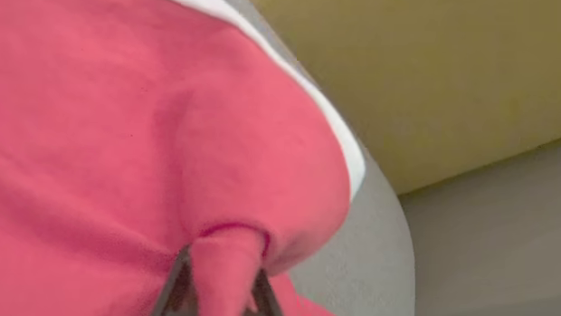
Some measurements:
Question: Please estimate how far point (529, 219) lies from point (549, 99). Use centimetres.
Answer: Approximately 11.0 cm.

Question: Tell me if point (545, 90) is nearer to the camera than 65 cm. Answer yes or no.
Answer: Yes

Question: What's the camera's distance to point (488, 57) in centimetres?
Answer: Close to 42.8 cm.

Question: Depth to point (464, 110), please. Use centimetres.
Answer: Depth: 46.3 cm.

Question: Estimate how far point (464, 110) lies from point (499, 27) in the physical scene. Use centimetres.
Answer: Roughly 8.0 cm in a straight line.

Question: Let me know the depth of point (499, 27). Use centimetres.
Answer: 41.2 cm from the camera.

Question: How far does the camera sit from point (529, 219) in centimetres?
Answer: 45.2 cm, roughly.

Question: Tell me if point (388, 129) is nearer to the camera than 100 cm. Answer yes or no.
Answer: Yes

